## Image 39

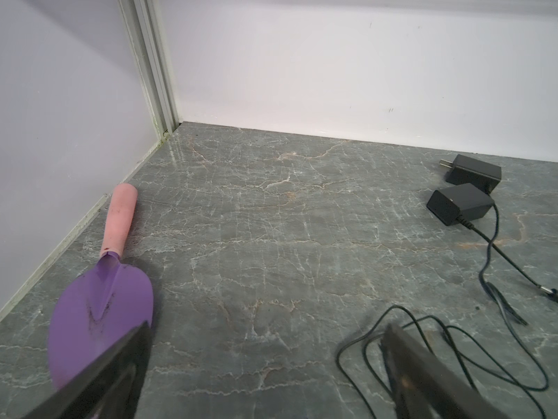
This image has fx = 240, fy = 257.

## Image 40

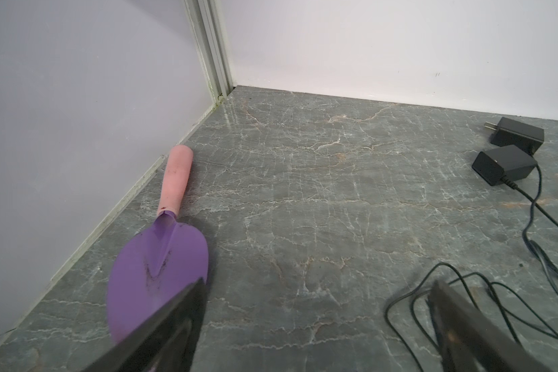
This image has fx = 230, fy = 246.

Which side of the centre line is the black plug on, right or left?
right
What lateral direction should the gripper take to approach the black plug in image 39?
right
